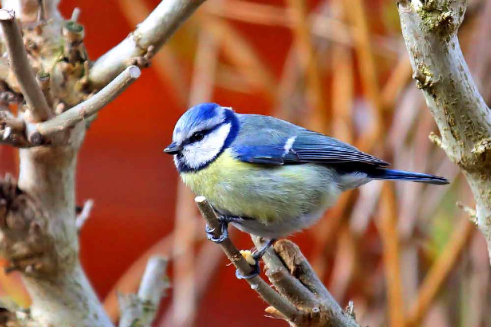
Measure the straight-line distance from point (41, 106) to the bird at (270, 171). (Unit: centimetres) 9.4
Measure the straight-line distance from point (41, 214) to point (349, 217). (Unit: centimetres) 20.0
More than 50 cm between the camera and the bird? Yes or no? no
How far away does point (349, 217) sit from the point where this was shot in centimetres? 47.8
